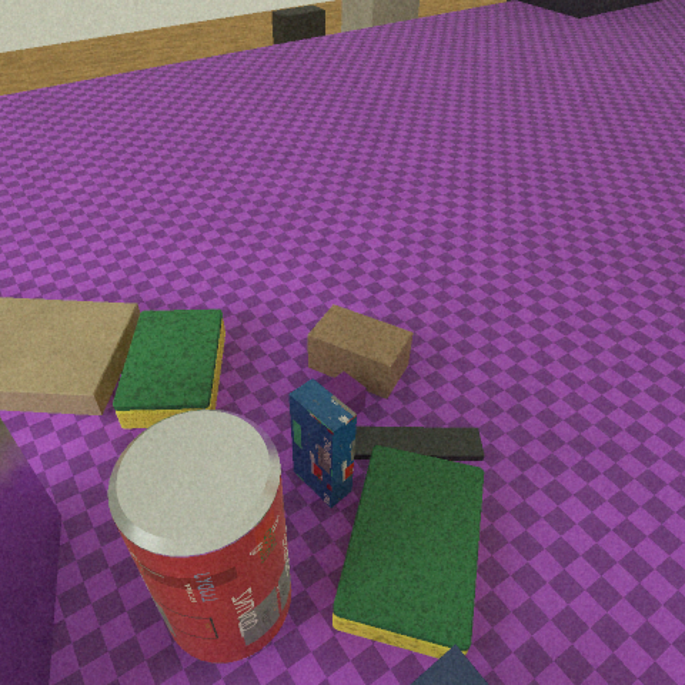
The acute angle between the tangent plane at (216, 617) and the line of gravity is 0°.
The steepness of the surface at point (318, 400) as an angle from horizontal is 0°.
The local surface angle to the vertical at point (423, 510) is 90°.
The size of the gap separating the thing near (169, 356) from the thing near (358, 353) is 65 millimetres.
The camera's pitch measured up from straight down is 46°.
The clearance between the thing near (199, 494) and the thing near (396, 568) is 23 millimetres.
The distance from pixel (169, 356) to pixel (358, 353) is 134 millimetres.
